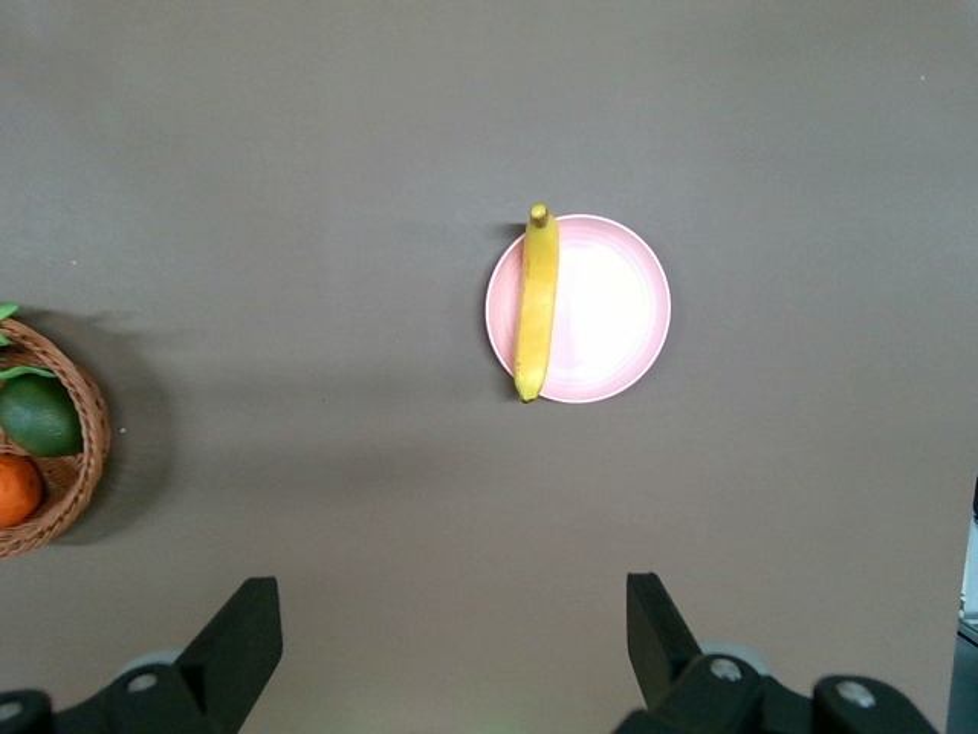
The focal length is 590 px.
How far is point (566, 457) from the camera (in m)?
0.665
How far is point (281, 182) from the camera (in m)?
0.606
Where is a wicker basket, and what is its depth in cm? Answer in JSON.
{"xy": [69, 474], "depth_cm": 59.9}
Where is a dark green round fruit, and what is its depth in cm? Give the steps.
Pixel: (38, 416)
Endpoints: (41, 376), (41, 454)
Apparent size = 454 − 376 = 78 px
Actual size ≈ 7.4 cm
Distance from the camera = focal length × actual size / apparent size = 590 × 7.4 / 78 = 56.0 cm
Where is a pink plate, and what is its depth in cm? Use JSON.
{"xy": [613, 289], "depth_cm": 63.5}
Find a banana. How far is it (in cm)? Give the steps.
Pixel: (541, 243)
Endpoints: (530, 401), (544, 205)
Apparent size = √((544 − 530)² + (401 − 205)²) = 196 px
Actual size ≈ 19.0 cm
Distance from the camera = focal length × actual size / apparent size = 590 × 19.0 / 196 = 57.2 cm
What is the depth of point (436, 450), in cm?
65.4
